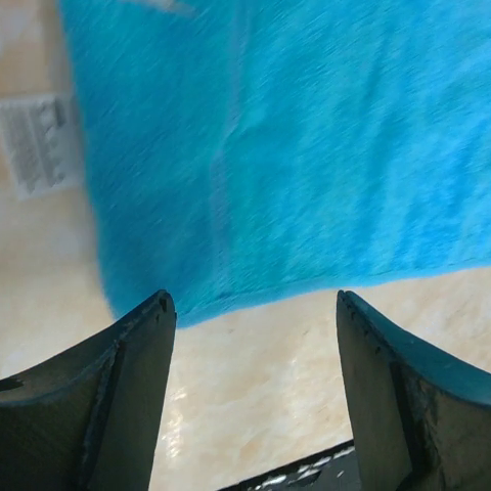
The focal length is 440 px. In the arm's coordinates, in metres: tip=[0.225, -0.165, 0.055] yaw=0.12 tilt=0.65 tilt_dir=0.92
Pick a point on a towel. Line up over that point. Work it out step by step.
Towel: at (339, 143)
Spot straight below the gripper: (206, 254)
Gap right in the image ≈ 0.062 m
Gap up in the image ≈ 0.041 m
Image right, in the arm's axes = (cos(yaw), sin(yaw)) = (cos(0.12), sin(0.12)) = (0.993, 0.120)
Image up, in the arm's axes = (-sin(yaw), cos(yaw)) = (-0.120, 0.993)
Move = gap right × image right + gap up × image up = 0.062 × (0.993, 0.120) + 0.041 × (-0.120, 0.993) = (0.057, 0.048) m
Target = tip + move = (0.225, -0.165) + (0.057, 0.048) = (0.282, -0.117) m
Distance to move = √(0.057² + 0.048²) = 0.075 m
Already lined up (within 0.02 m)? 0.075 ≥ 0.02, so no
